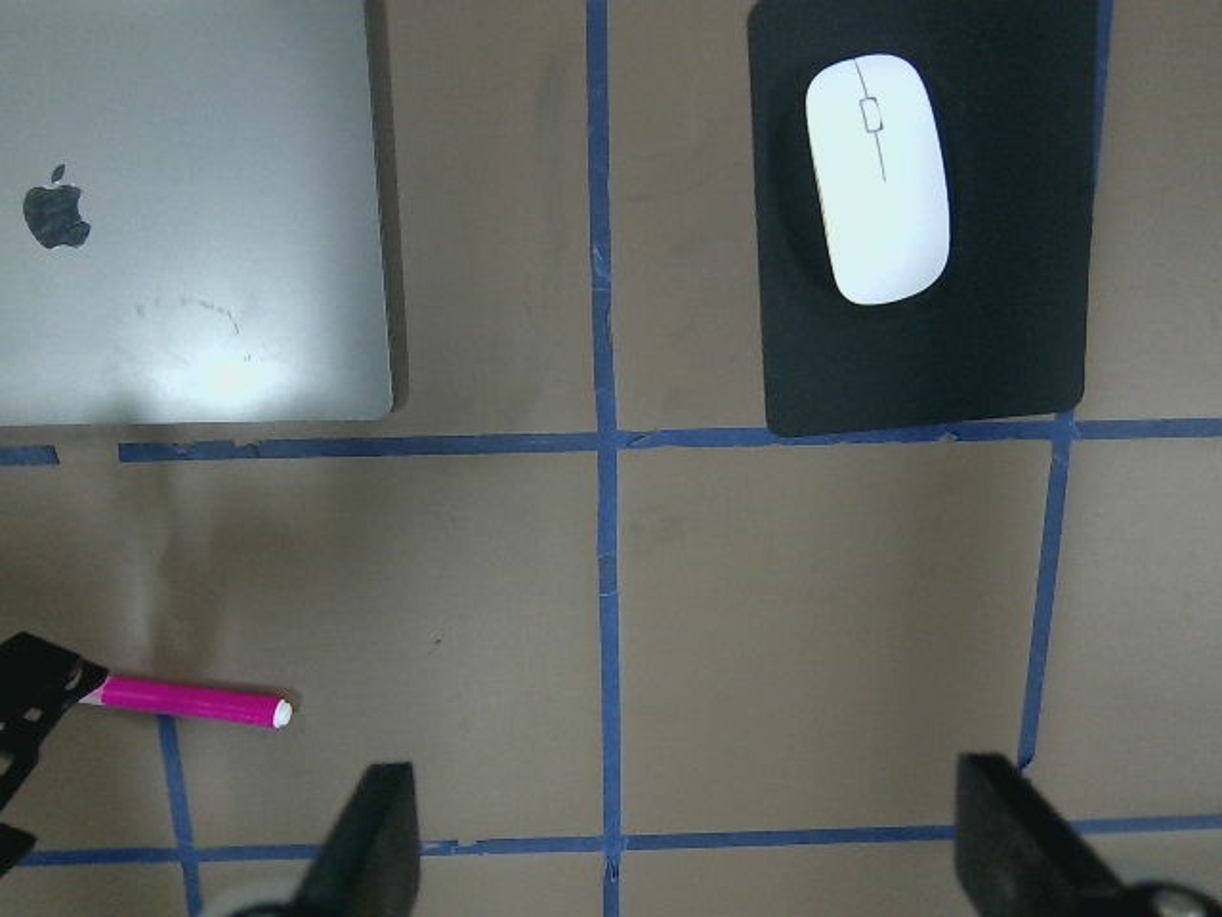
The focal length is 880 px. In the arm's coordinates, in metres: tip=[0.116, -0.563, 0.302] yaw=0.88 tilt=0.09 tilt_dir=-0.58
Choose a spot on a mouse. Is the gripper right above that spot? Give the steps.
Mouse: at (871, 128)
Spot straight below the gripper: (634, 465)
Error right in the picture ≈ 0.108 m
Error up in the picture ≈ 0.159 m
Picture right, in the arm's axes = (cos(yaw), sin(yaw)) = (cos(0.88), sin(0.88)) = (0.637, 0.771)
Picture up, in the arm's axes = (-sin(yaw), cos(yaw)) = (-0.771, 0.637)
Move = error right × picture right + error up × picture up = 0.108 × (0.637, 0.771) + 0.159 × (-0.771, 0.637) = (-0.054, 0.185) m
Target = tip + move = (0.116, -0.563) + (-0.054, 0.185) = (0.062, -0.378) m
Distance to move = √((-0.054)² + 0.185²) = 0.193 m
Lined up (within 0.02 m)? 0.193 ≥ 0.02, so no
